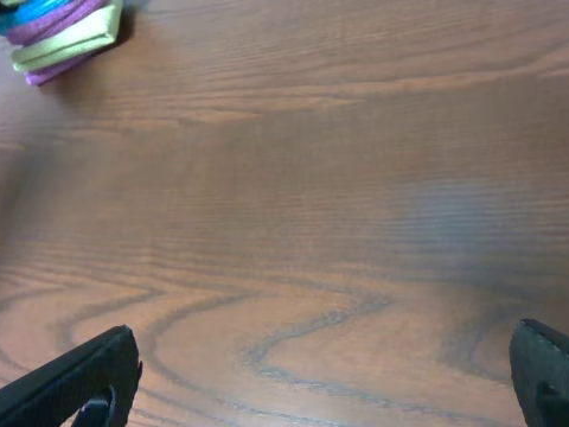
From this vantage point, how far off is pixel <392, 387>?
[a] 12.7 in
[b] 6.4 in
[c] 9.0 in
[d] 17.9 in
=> [c] 9.0 in
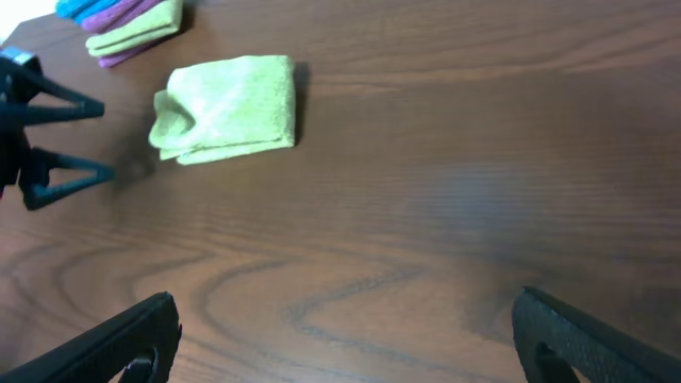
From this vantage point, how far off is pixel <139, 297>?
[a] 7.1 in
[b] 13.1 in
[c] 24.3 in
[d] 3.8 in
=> [b] 13.1 in
